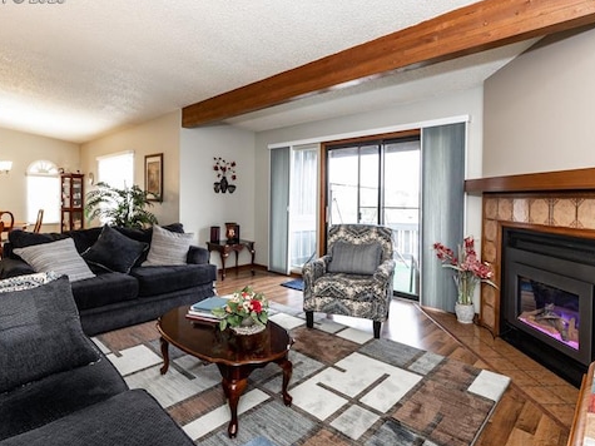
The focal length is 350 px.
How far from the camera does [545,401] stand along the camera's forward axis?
6.69ft

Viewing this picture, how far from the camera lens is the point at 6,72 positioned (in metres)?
4.11

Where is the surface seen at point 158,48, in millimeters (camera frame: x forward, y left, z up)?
(3252, 1205, 1515)

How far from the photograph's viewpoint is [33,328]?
5.05 ft

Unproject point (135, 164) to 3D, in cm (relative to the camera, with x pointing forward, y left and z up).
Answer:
(631, 278, 98)

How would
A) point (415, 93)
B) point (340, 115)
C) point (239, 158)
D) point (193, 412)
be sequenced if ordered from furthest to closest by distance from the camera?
point (239, 158) > point (340, 115) > point (415, 93) > point (193, 412)

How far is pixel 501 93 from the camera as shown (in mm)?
3201

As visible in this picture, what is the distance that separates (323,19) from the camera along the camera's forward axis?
2623 mm

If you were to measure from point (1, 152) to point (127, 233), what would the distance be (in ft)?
16.6

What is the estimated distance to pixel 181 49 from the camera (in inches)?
128

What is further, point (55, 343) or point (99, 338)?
point (99, 338)

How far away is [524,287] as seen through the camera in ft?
9.46

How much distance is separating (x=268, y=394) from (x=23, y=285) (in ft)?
4.69

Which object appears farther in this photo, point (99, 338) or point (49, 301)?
point (99, 338)

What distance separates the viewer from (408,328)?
3.33 metres

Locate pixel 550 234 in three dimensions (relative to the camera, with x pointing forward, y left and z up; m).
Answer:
(2.53, -1.89, -0.09)

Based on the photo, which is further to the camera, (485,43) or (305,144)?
(305,144)

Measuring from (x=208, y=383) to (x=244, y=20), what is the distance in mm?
2577

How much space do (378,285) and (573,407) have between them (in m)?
1.56

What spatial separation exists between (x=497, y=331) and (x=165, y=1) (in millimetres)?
3729

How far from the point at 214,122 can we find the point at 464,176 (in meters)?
3.15

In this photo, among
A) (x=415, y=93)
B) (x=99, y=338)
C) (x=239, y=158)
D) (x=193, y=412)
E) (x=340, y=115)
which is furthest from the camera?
(x=239, y=158)

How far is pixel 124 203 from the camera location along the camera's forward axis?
18.3 feet
